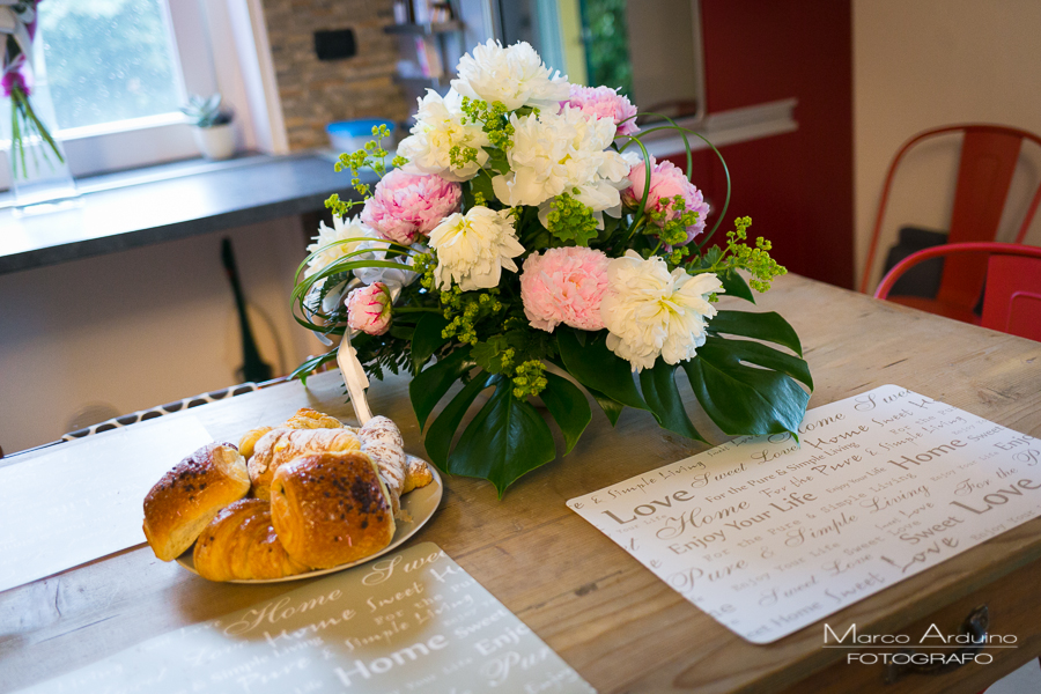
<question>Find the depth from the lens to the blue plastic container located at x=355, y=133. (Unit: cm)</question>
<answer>~230.7cm</answer>
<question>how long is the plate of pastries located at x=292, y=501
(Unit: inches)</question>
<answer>~9.4in</answer>
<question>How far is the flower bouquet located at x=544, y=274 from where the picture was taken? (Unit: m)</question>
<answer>~1.068m</answer>
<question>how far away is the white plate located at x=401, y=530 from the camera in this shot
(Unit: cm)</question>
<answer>~101.6cm</answer>
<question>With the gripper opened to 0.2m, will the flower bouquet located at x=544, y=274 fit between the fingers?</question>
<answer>no</answer>
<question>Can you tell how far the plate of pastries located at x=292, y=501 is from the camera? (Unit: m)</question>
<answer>~0.962m</answer>
